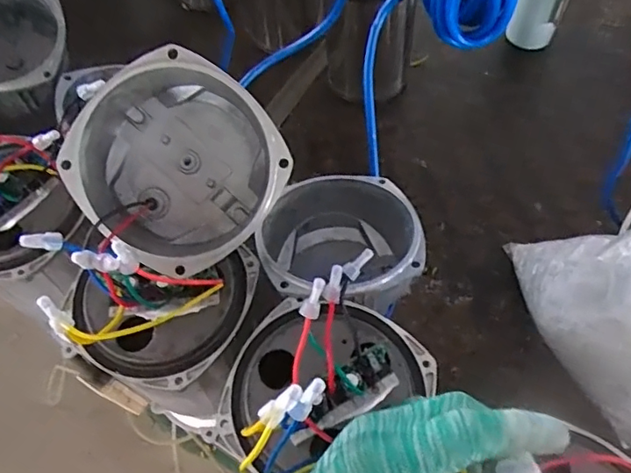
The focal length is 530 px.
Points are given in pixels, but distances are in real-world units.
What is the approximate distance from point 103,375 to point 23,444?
0.73 meters

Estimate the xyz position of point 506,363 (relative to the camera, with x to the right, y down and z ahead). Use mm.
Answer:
(212, 141, 597)

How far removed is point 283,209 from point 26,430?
118.1cm

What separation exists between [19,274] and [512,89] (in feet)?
2.09

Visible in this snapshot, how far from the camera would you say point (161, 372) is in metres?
0.37

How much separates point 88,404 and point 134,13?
96.4 centimetres

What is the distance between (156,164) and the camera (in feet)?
1.37

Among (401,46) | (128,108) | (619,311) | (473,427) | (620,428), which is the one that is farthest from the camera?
(401,46)

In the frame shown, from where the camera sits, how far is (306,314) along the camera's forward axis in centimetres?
31.8

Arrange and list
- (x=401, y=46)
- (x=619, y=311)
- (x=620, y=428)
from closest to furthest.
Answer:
(x=619, y=311) < (x=620, y=428) < (x=401, y=46)

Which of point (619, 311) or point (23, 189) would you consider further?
point (619, 311)

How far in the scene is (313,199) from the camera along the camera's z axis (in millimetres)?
491

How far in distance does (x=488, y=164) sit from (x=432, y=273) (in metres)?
0.17

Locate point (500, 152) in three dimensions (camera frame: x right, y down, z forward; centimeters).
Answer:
(24.5, -11.2, 70.9)

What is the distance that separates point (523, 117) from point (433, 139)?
0.12 metres

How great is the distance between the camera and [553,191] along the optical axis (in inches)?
27.14

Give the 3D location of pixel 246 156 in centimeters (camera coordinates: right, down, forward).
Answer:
(-5.4, -6.2, 41.4)

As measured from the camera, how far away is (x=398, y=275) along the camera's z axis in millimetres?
407

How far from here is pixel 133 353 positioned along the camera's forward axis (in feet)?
1.23

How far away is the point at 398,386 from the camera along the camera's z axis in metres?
0.36

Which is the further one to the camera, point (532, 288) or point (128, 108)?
point (532, 288)

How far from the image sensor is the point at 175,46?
1.131 feet

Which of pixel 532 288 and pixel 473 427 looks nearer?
pixel 473 427
